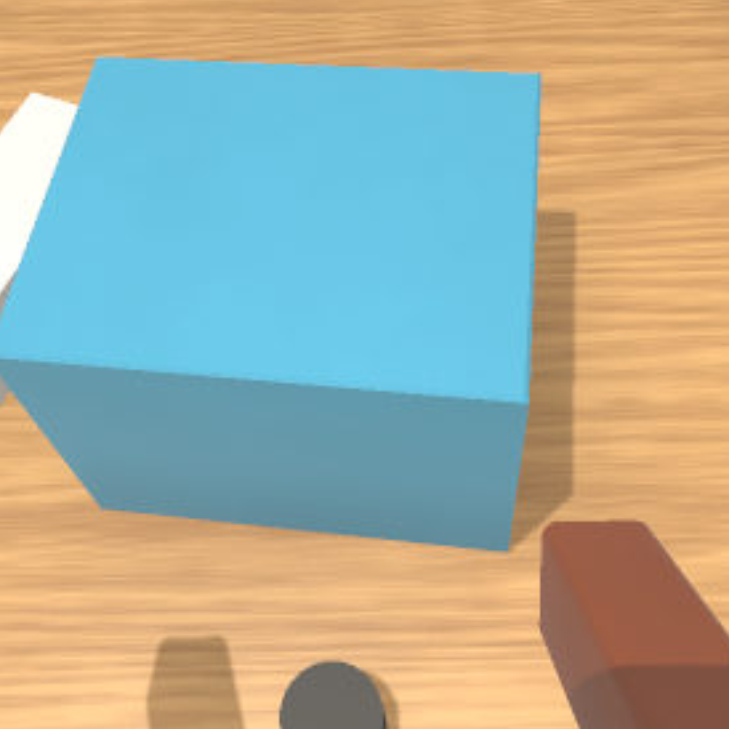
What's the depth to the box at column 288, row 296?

178 mm

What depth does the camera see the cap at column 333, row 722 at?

203 mm

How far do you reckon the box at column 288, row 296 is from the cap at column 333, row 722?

82 mm

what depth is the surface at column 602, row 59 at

298 mm

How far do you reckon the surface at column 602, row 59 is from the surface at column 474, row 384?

168 mm

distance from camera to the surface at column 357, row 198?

187 mm

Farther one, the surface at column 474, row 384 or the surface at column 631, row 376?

the surface at column 631, row 376

